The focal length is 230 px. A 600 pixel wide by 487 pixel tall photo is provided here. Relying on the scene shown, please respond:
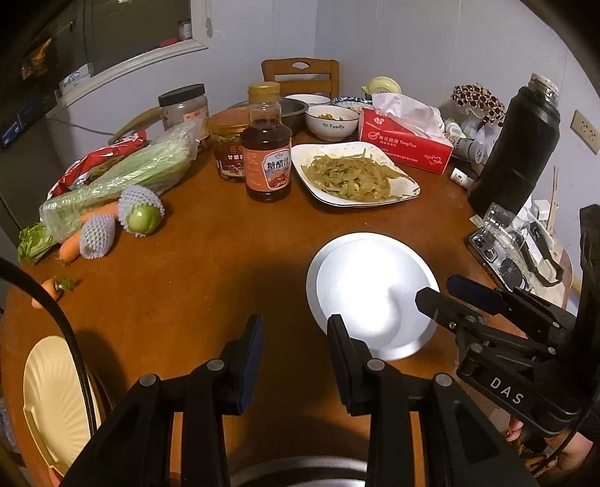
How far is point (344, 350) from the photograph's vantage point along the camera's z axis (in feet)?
0.287

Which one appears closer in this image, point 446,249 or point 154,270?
point 154,270

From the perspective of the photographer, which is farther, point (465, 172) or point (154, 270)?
point (465, 172)

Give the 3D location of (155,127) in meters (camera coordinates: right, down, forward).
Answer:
(-0.746, -0.703, 0.879)

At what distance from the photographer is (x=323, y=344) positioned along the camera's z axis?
188 mm

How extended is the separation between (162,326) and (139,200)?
150mm

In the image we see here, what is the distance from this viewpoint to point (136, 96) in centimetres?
70.1

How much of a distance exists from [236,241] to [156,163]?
0.556 feet

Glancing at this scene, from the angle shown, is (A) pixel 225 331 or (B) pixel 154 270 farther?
(B) pixel 154 270

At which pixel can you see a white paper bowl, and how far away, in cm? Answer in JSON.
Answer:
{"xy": [371, 292], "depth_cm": 18.0}

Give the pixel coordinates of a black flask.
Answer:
(517, 149)

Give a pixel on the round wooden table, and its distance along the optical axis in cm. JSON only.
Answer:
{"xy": [210, 284], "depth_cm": 21.9}

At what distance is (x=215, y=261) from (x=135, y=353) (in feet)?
0.430

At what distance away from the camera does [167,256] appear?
0.237m

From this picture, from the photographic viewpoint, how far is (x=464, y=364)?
0.081 meters

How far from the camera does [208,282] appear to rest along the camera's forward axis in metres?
0.220

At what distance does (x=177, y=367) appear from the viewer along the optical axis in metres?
0.167

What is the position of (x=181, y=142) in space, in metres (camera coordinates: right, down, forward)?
(-0.167, -0.172, 0.268)

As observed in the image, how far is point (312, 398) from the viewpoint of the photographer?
16.0cm

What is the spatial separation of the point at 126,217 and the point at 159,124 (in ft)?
3.534
